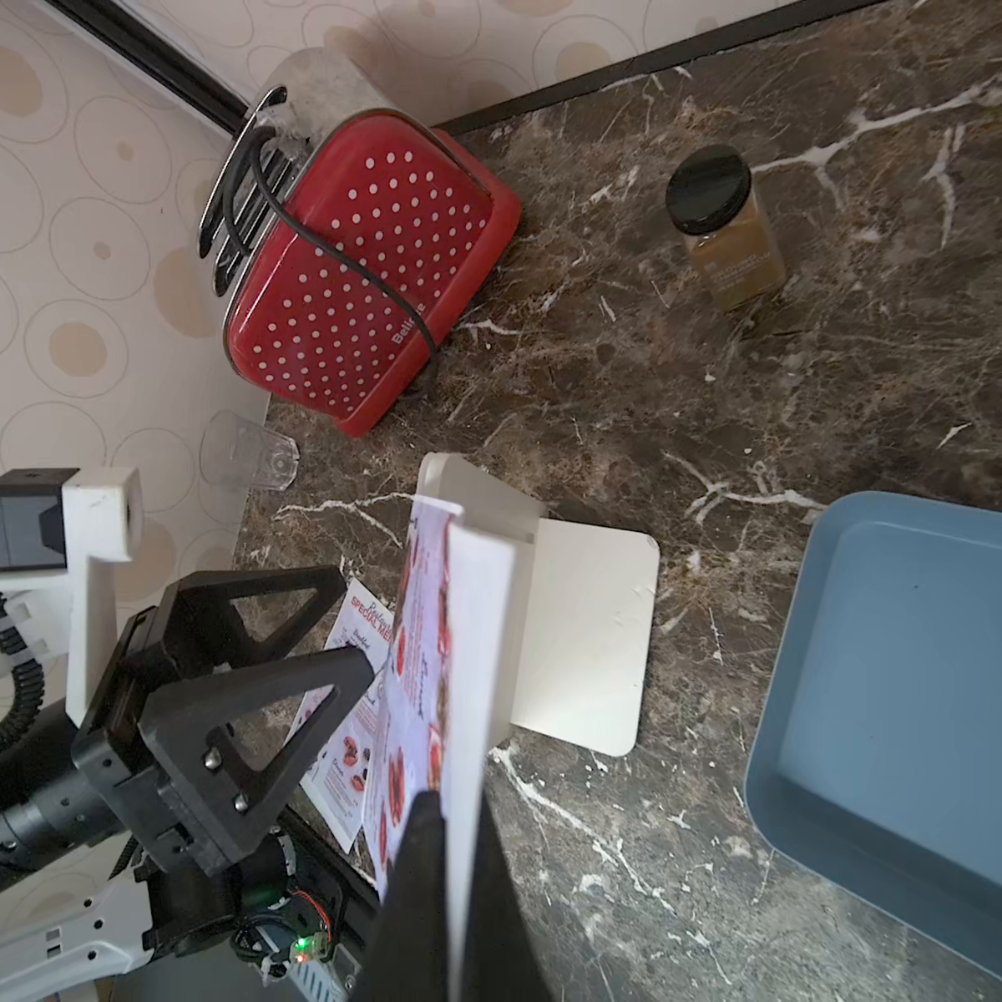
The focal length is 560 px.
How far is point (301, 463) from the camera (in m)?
0.693
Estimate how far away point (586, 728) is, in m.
0.398
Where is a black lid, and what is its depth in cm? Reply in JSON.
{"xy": [711, 182], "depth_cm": 30.9}
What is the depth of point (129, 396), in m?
0.700
